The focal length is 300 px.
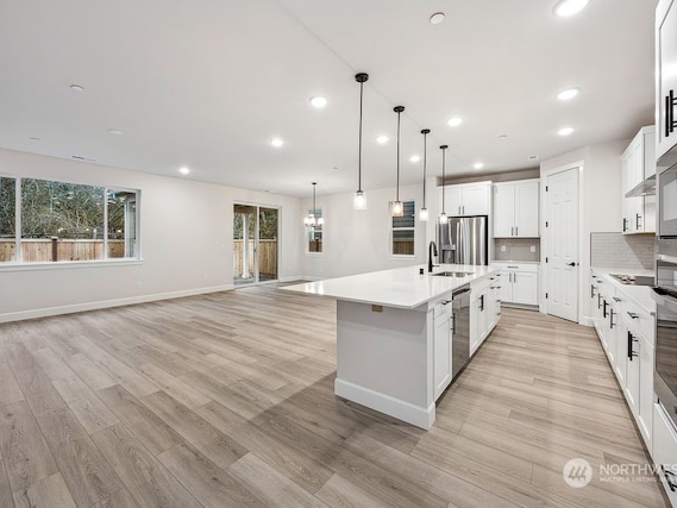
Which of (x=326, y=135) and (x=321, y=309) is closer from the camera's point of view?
(x=326, y=135)

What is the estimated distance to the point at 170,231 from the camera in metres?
6.70

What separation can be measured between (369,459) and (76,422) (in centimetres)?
210

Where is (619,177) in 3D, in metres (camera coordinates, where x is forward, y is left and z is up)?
(4.53, -4.08, 1.11)

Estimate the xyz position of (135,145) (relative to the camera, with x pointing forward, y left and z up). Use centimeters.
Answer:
(452, 315, 167)

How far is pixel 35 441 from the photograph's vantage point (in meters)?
1.90

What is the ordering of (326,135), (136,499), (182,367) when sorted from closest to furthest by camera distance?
(136,499) → (182,367) → (326,135)

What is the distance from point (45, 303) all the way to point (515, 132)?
793 cm

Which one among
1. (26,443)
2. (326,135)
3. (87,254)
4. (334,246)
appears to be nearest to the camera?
(26,443)

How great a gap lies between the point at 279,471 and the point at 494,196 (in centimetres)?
627

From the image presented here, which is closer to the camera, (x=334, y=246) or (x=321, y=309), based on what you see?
(x=321, y=309)

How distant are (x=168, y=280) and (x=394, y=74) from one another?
6.33 metres

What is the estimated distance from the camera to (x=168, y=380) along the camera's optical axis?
2.79m

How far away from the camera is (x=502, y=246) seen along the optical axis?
255 inches

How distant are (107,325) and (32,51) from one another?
3.70 metres

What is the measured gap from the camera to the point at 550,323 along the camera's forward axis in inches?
192

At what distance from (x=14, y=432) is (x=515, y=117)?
545cm

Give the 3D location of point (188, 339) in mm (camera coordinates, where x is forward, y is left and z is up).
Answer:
(3934, 2007, -1139)

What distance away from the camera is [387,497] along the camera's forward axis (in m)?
1.53

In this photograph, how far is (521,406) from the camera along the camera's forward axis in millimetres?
2420

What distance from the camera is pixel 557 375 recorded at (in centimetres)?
299

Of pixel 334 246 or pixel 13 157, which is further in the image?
pixel 334 246

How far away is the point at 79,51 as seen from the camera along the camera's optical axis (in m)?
2.29
